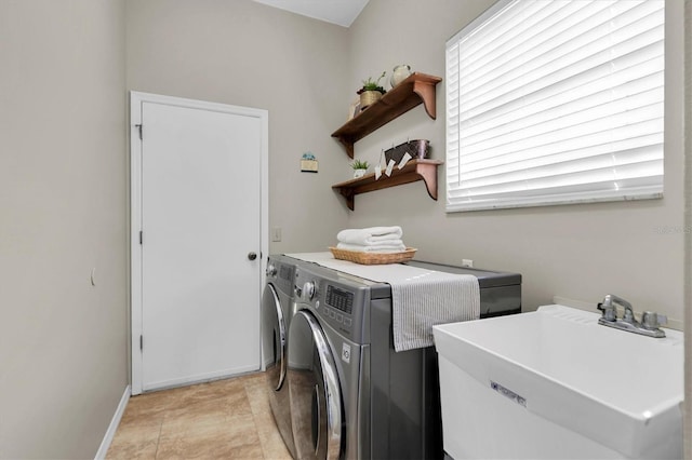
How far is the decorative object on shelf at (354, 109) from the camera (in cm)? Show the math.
Edge pixels: (358, 97), (347, 121)
True size ≈ 21.1 cm
Size in the image = √((358 - 347)² + (121 - 97)²) = 26 px
Focal length ≈ 330 px
Distance from the camera = focal length × true size / size in the image = 330 × 21.1 / 26 = 267.8 cm
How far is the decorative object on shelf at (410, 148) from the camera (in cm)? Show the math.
Edge pixels: (384, 155), (430, 147)
True size ≈ 26.6 cm
Size in the image = √((430 - 384)² + (155 - 147)²) = 47 px
Distance from the camera = focal length × true size / size in the image = 330 × 26.6 / 47 = 186.8 cm
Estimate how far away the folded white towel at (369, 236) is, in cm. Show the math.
Edge pixels: (337, 238), (402, 233)
True size ≈ 31.4 cm
Size in the image = √((402 - 337)² + (238 - 233)²) = 65 px
Distance from the camera = focal length × true size / size in the image = 330 × 31.4 / 65 = 159.4 cm
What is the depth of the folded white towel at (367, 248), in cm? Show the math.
Edge pixels: (337, 248), (405, 245)
True size ≈ 32.0 cm
Size in the image = √((405 - 337)² + (248 - 245)²) = 68 px
Distance from the camera = focal length × true size / size in the image = 330 × 32.0 / 68 = 155.3 cm
